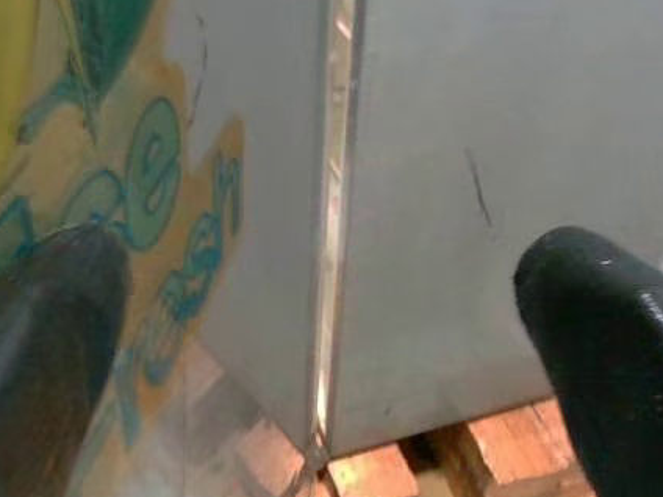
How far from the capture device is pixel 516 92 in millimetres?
503

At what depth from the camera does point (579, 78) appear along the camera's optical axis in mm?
514

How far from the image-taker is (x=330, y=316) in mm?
621

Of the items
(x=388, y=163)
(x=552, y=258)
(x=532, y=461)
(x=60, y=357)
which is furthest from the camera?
(x=532, y=461)

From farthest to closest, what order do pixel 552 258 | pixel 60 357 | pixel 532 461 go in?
pixel 532 461, pixel 552 258, pixel 60 357

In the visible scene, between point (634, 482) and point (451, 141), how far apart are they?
0.453m

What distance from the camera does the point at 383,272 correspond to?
595mm

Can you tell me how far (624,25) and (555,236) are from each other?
0.470 metres

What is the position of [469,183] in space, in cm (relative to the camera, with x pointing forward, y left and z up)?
(55.1, -11.7, 5.6)

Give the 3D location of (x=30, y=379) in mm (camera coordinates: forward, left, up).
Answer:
(65, 32, -14)

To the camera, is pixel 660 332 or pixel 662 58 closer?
pixel 660 332

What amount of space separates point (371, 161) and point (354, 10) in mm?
125

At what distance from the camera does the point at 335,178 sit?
1.655ft

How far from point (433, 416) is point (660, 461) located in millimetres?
758

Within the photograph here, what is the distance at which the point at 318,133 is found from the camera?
46.5 cm

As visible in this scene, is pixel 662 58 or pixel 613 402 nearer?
pixel 613 402

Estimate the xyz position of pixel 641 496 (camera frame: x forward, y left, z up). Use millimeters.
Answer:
(77, -35, -28)

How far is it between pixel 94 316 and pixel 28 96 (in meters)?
0.032

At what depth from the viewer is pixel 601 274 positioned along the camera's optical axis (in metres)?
0.085

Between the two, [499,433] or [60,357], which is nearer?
[60,357]

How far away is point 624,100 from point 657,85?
1.24 inches

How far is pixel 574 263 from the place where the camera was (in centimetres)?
9.1

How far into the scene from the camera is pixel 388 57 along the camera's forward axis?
1.454 feet
